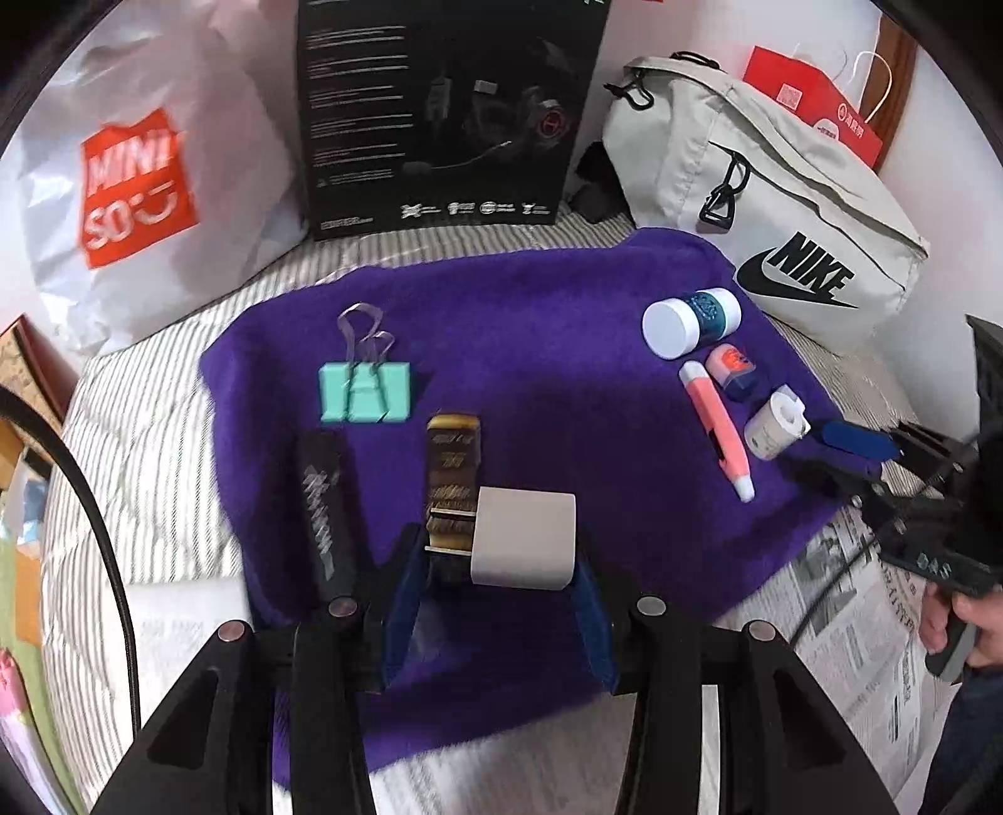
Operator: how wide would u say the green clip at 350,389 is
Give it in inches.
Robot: 1.1 in
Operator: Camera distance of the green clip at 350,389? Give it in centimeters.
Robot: 16.7 cm
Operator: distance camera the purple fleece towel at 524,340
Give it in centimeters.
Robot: 21.4 cm
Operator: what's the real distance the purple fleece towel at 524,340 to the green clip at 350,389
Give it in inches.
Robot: 4.0 in
